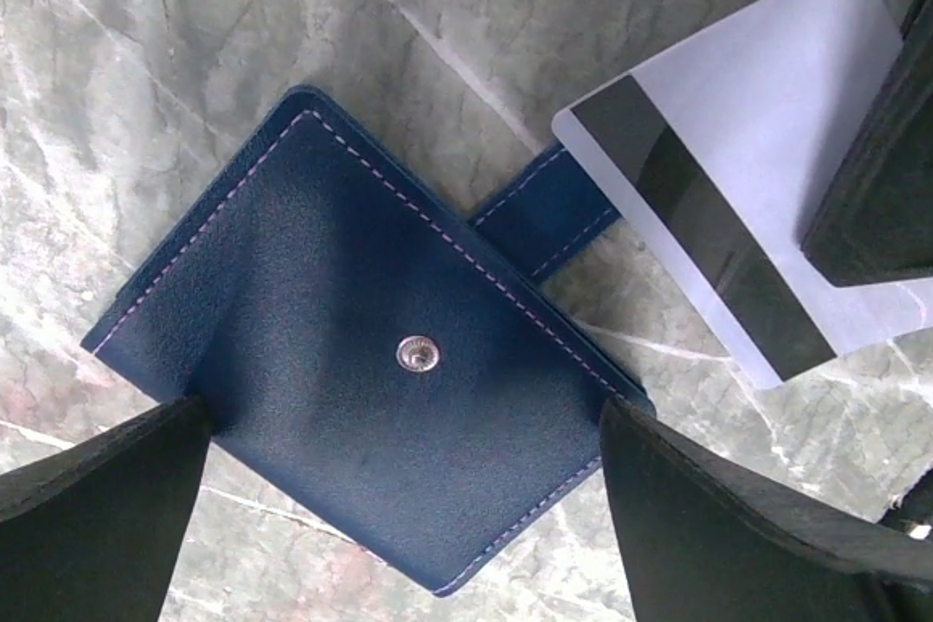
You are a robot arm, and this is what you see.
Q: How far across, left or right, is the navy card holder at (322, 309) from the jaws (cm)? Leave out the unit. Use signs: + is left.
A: 1.5
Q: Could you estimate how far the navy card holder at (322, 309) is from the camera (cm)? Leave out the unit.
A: 13.9
